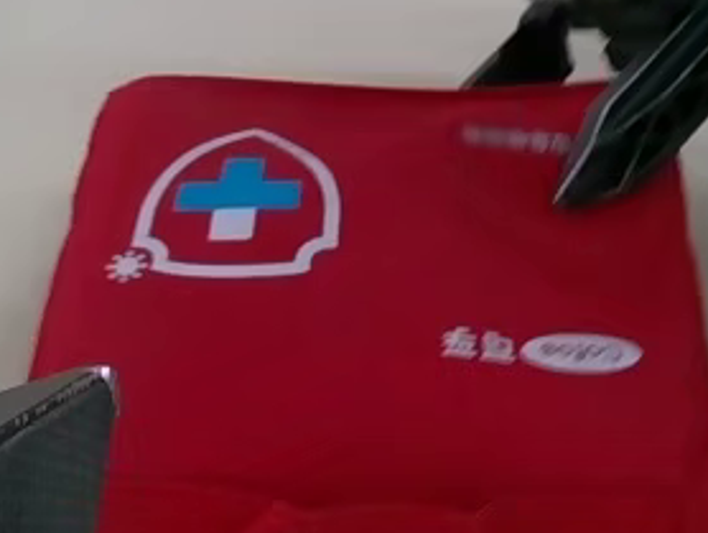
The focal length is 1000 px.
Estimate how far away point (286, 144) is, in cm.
28.6
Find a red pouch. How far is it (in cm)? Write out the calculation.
Pixel: (401, 373)
Edge pixels: (42, 331), (707, 340)
Apparent size = sqrt((707 - 42)^2 + (340 - 331)^2) = 665 px
Physical size: about 16.4 cm
Depth = focal length * physical size / apparent size = 1000 * 16.4 / 665 = 24.7 cm
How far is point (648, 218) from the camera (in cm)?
26.7
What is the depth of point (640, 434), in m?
0.23
